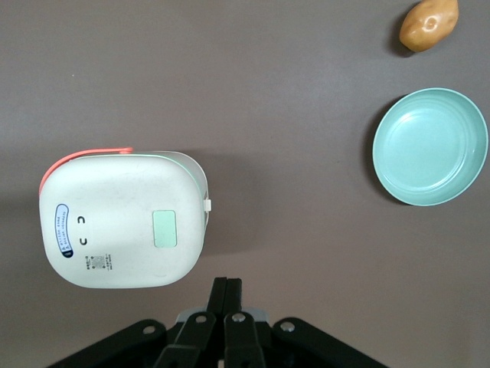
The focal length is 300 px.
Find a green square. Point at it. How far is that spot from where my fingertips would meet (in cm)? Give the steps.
Where the fingertips would meet: at (229, 286), depth ≈ 15.5 cm
Green square: at (164, 229), depth ≈ 33.5 cm
Forward = object depth − fingertip depth = 33.5 − 15.5 = 18.0 cm
Right of the fingertips ≈ -8.5 cm
Down from the fingertips ≈ -0.2 cm
Total distance = √(forward² + right² + down²) = √(18.0² + (-8.5)² + (-0.2)²) = 19.9 cm
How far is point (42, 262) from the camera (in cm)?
52.7
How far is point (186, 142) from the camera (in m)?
0.50
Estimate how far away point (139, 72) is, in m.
0.48
